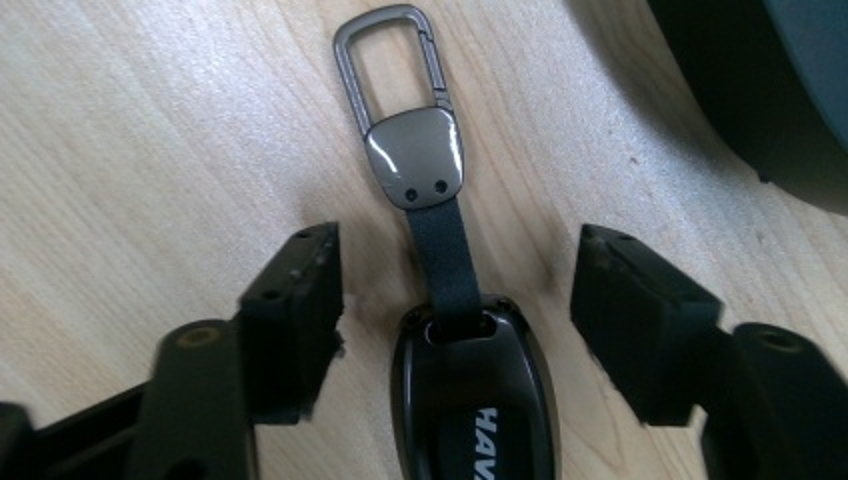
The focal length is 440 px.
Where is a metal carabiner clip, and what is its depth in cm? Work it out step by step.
Pixel: (413, 145)
Edge pixels: (357, 120), (447, 95)
Span in the image = sqrt((447 - 357)^2 + (120 - 95)^2) = 93 px
Actual span ≈ 2.1 cm
Depth = focal length * actual span / span in the image = 440 * 2.1 / 93 = 9.9 cm
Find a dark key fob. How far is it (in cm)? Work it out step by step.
Pixel: (473, 395)
Edge pixels: (393, 388), (549, 388)
Span in the image = 549 - 393 = 156 px
Actual span ≈ 3.6 cm
Depth = focal length * actual span / span in the image = 440 * 3.6 / 156 = 10.2 cm
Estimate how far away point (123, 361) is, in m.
0.12
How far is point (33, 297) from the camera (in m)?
0.11
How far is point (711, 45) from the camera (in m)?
0.09
